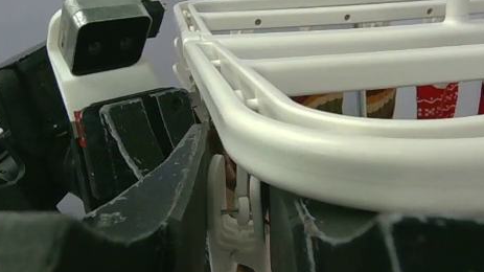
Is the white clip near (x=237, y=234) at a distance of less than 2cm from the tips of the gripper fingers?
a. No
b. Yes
a
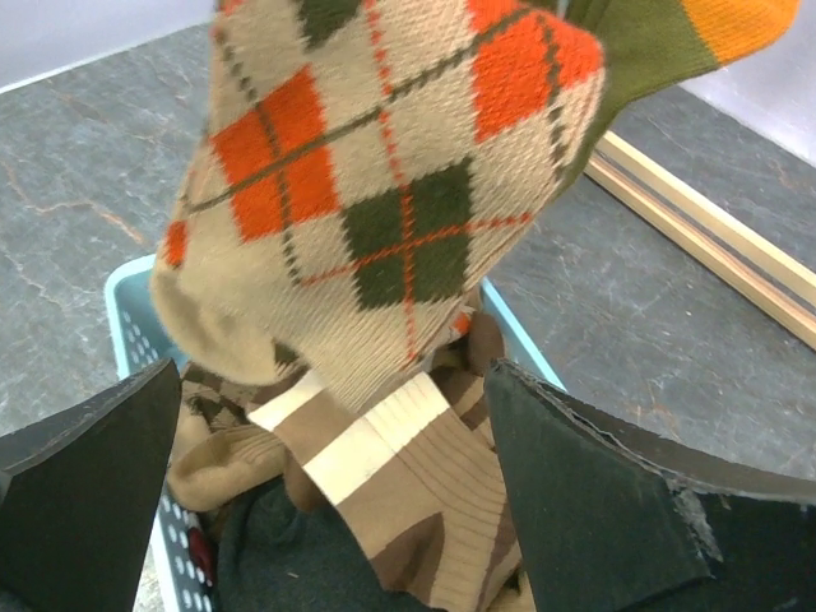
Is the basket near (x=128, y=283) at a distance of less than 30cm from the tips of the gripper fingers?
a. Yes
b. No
a
